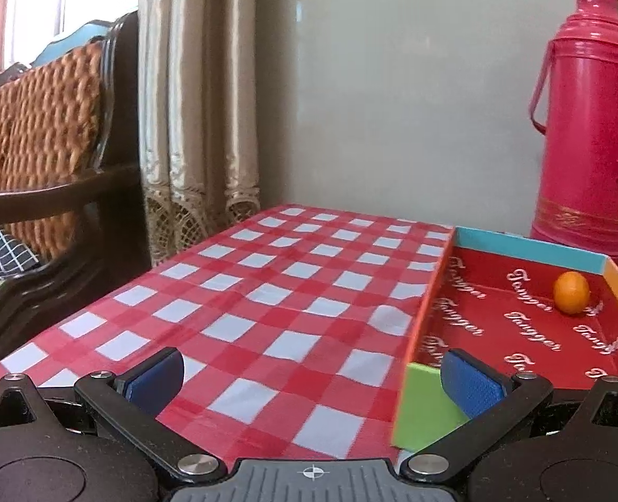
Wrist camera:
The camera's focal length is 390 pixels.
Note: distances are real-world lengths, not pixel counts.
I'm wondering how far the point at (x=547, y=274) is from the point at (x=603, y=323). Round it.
Just about 3 inches.

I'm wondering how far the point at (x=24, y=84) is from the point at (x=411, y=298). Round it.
Just about 44 inches.

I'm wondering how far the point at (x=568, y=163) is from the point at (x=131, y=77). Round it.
Just about 29 inches.

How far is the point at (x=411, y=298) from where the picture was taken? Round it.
Approximately 14 inches.

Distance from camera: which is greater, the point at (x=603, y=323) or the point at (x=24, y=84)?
Probably the point at (x=24, y=84).

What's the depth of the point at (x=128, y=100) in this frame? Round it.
Maybe 26 inches.

